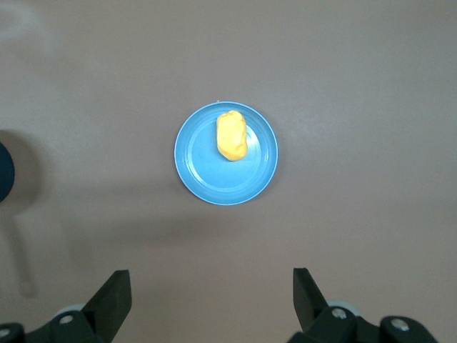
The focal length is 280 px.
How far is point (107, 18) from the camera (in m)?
0.529
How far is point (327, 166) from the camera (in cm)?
54.7
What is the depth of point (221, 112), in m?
0.533
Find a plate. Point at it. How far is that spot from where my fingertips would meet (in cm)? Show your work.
Where the fingertips would meet: at (212, 273), depth ≈ 16.4 cm
Plate: at (221, 181), depth ≈ 54.6 cm
Ahead = object depth - fingertip depth = 54.6 - 16.4 = 38.2 cm
Right of the fingertips ≈ -0.6 cm
Down from the fingertips ≈ -4.2 cm
Distance = √(ahead² + right² + down²) = √(38.2² + (-0.6)² + (-4.2)²) = 38.4 cm
